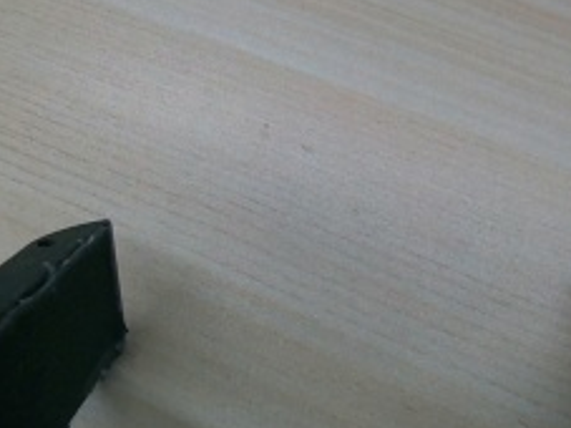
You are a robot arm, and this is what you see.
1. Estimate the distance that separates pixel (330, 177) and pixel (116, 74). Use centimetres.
5.9 cm
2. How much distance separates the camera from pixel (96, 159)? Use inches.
4.9 in
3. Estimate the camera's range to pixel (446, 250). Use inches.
4.3 in
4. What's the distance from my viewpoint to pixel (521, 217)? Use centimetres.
11.2 cm
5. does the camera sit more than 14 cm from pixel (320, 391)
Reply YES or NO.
NO
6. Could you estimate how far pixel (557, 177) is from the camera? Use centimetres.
11.5 cm
